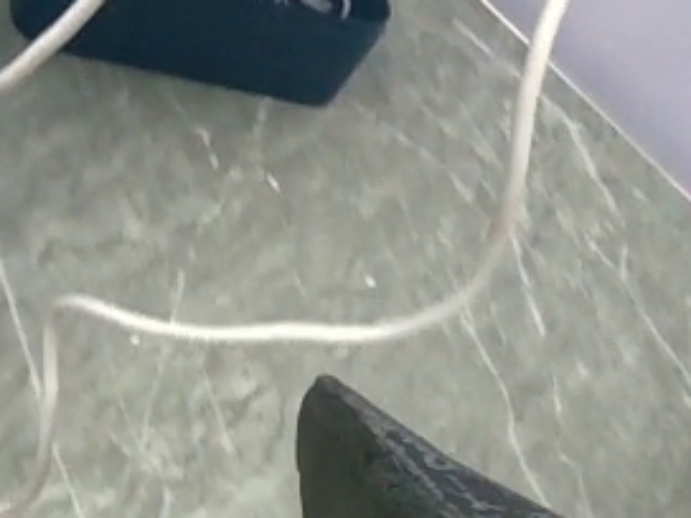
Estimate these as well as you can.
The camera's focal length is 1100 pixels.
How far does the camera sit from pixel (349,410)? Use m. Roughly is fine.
0.13 m
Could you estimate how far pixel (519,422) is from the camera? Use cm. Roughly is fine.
54 cm
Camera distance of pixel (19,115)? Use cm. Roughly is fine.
49 cm
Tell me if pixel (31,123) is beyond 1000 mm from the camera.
No
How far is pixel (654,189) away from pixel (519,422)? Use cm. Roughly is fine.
23 cm
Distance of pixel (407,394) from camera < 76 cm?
Yes
